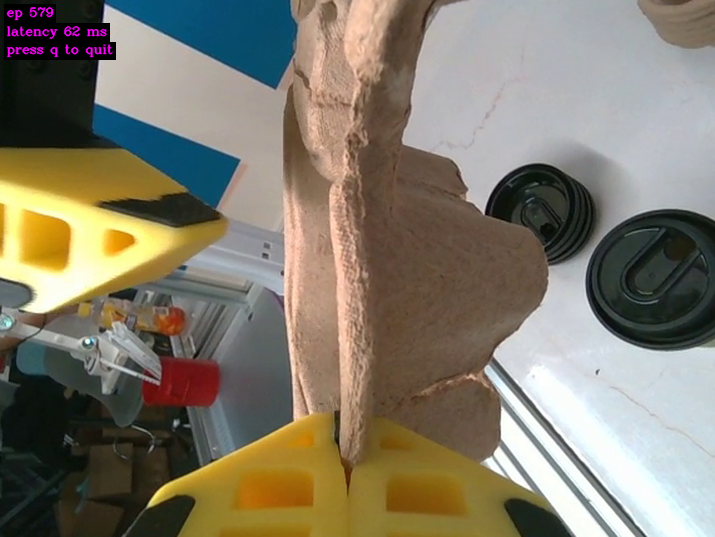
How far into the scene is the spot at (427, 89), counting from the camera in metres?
0.675 m

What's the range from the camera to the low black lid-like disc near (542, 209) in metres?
0.458 m

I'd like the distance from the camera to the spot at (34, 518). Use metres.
2.323 m

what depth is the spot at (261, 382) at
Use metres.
0.834 m

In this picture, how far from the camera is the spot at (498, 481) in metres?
0.068 m

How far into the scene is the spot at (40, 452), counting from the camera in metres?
2.335 m

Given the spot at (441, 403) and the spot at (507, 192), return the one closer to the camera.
the spot at (441, 403)

